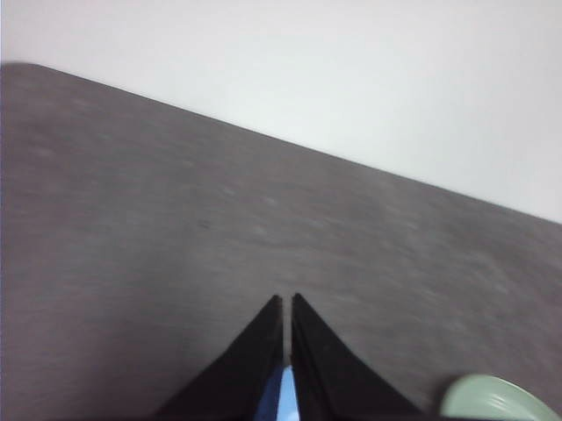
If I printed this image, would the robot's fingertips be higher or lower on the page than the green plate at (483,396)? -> The robot's fingertips are higher in the image.
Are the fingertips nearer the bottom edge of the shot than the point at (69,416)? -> No.
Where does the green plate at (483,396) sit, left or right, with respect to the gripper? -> Pretty sure it's right.
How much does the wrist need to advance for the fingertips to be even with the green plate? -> The green plate: 250 millimeters.
